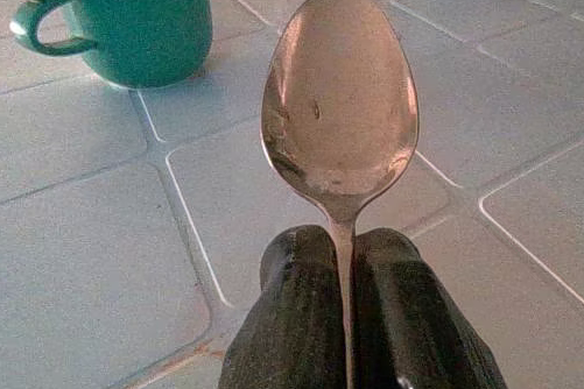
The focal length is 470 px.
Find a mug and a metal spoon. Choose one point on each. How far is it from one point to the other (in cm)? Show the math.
Mug: at (124, 7), depth ≈ 21.7 cm
Metal spoon: at (338, 104), depth ≈ 12.2 cm
Gap across the image ≈ 11.5 cm
Depth gap = 21.7 - 12.2 = 9.5 cm
Total distance = sqrt(gap across the image^2 + depth gap^2) = sqrt(11.5^2 + 9.5^2) = 14.9 cm
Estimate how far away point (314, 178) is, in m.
0.122
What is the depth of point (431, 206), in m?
0.171
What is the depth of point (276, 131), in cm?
12.5
